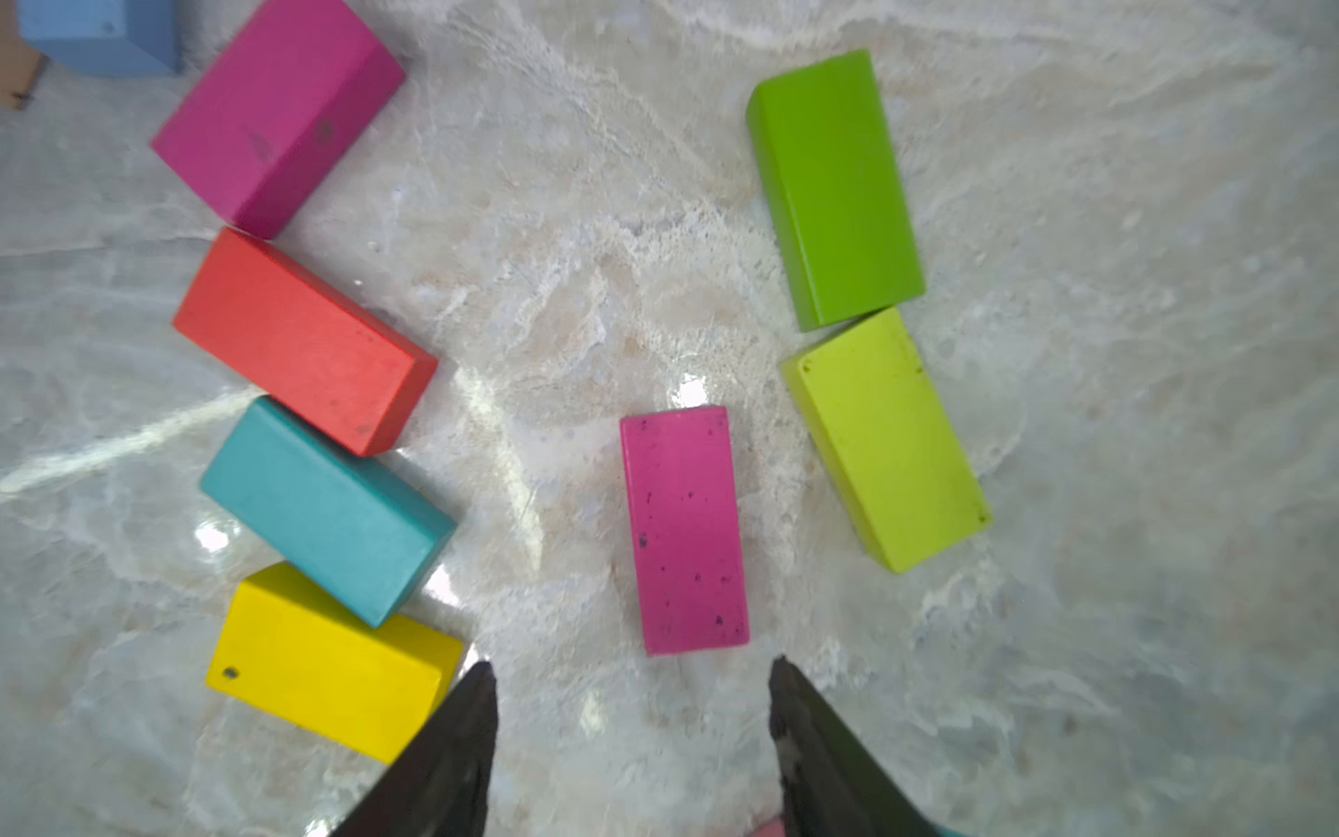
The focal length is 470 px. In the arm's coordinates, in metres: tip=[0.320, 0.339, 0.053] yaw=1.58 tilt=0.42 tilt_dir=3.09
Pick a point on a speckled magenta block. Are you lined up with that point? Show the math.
Speckled magenta block: at (685, 528)
Spot straight below the gripper: (640, 618)
Offset right in the image ≈ 0.011 m
Offset up in the image ≈ 0.022 m
Image right, in the arm's axes = (cos(yaw), sin(yaw)) = (cos(1.58), sin(1.58)) = (-0.009, 1.000)
Image up, in the arm's axes = (-sin(yaw), cos(yaw)) = (-1.000, -0.009)
Move = offset right × image right + offset up × image up = 0.011 × (-0.009, 1.000) + 0.022 × (-1.000, -0.009) = (-0.022, 0.011) m
New position = tip + move = (0.320, 0.339) + (-0.022, 0.011) = (0.298, 0.350) m
Distance to move = √((-0.022)² + 0.011²) = 0.025 m
Lined up (within 0.02 m)? 0.025 ≥ 0.02, so no
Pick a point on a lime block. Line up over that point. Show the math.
Lime block: at (883, 441)
Spot straight below the gripper: (640, 618)
Offset right in the image ≈ 0.061 m
Offset up in the image ≈ 0.044 m
Image right, in the arm's axes = (cos(yaw), sin(yaw)) = (cos(1.58), sin(1.58)) = (-0.009, 1.000)
Image up, in the arm's axes = (-sin(yaw), cos(yaw)) = (-1.000, -0.009)
Move = offset right × image right + offset up × image up = 0.061 × (-0.009, 1.000) + 0.044 × (-1.000, -0.009) = (-0.045, 0.061) m
New position = tip + move = (0.320, 0.339) + (-0.045, 0.061) = (0.275, 0.400) m
Distance to move = √((-0.045)² + 0.061²) = 0.076 m
Lined up before moving (within 0.02 m)? 0.076 ≥ 0.02, so no
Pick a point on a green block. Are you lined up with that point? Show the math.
Green block: at (832, 190)
Spot straight below the gripper: (640, 618)
Offset right in the image ≈ 0.047 m
Offset up in the image ≈ 0.103 m
Image right, in the arm's axes = (cos(yaw), sin(yaw)) = (cos(1.58), sin(1.58)) = (-0.009, 1.000)
Image up, in the arm's axes = (-sin(yaw), cos(yaw)) = (-1.000, -0.009)
Move = offset right × image right + offset up × image up = 0.047 × (-0.009, 1.000) + 0.103 × (-1.000, -0.009) = (-0.103, 0.046) m
New position = tip + move = (0.320, 0.339) + (-0.103, 0.046) = (0.217, 0.385) m
Distance to move = √((-0.103)² + 0.046²) = 0.113 m
Lined up (within 0.02 m)? 0.113 ≥ 0.02, so no
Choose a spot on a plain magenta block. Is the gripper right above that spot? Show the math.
Plain magenta block: at (276, 109)
Spot straight below the gripper: (640, 618)
Offset right in the image ≈ -0.094 m
Offset up in the image ≈ 0.122 m
Image right, in the arm's axes = (cos(yaw), sin(yaw)) = (cos(1.58), sin(1.58)) = (-0.009, 1.000)
Image up, in the arm's axes = (-sin(yaw), cos(yaw)) = (-1.000, -0.009)
Move = offset right × image right + offset up × image up = -0.094 × (-0.009, 1.000) + 0.122 × (-1.000, -0.009) = (-0.121, -0.095) m
New position = tip + move = (0.320, 0.339) + (-0.121, -0.095) = (0.199, 0.244) m
Distance to move = √((-0.121)² + (-0.095)²) = 0.154 m
Lined up (within 0.02 m)? 0.154 ≥ 0.02, so no
